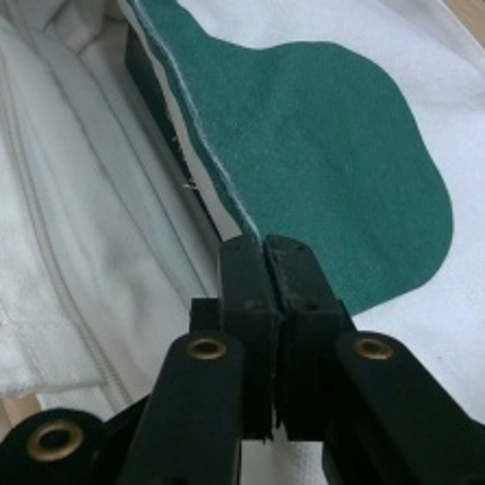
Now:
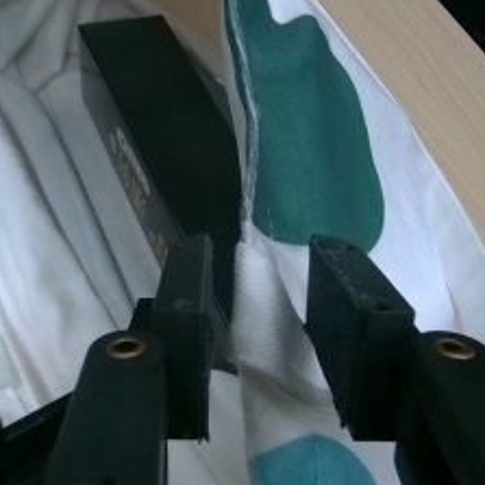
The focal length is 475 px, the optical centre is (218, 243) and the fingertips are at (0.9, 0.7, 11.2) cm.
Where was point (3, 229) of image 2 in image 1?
[62, 202]
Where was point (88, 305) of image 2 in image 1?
[160, 290]
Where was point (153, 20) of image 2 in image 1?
out of view
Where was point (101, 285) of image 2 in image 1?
[170, 268]
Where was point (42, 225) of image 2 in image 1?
[109, 198]
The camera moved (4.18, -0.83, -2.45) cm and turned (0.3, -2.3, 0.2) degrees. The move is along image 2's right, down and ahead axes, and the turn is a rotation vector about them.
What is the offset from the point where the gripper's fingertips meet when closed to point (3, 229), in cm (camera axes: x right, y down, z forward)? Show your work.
In image 1: (62, 202)
Lens distortion: small
With the camera's turn undone = (62, 202) rotated by (-0.3, 2.3, -0.2) degrees = (83, 205)
Disparity in x = 83 − 3 = 80 px
Pixels from centre = 83 − 218 = -135 px
Depth = (focal length × move right − pixels from centre × move ahead) ÷ disparity = (475 × 4.18 − (-135) × (-2.45)) ÷ 80 = (1985.5 − 330.75) ÷ 80 = 1654.75 ÷ 80 = 20.7 cm
Right of the camera = (x − centre x) × depth ÷ focal length = (3 − 218) × 20.7 ÷ 475 = -9.4 cm
Down from the camera = (y − centre y) × depth ÷ focal length = (229 − 243) × 20.7 ÷ 475 = -0.6 cm
Offset = (right, down, depth) − fingertips = (-9.4, -0.6, 20.7) − (0.9, 0.7, 11.2) = (-10.3, -1.3, 9.5) cm
Between the fingers? no
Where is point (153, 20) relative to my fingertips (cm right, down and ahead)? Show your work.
In image 1: out of view, so can't triangulate
Depth ≈ 25.6 cm
Right of the camera = (x − centre x) × depth ÷ focal length = (153 − 218) × 25.6 ÷ 475 = -3.5 cm
Down from the camera = (y − centre y) × depth ÷ focal length = (20 − 243) × 25.6 ÷ 475 = -12.0 cm
Offset = (right, down, depth) − fingertips = (-3.5, -12.0, 25.6) − (0.9, 0.7, 11.2) = (-4.4, -12.7, 14.4) cm
Between the fingers? no
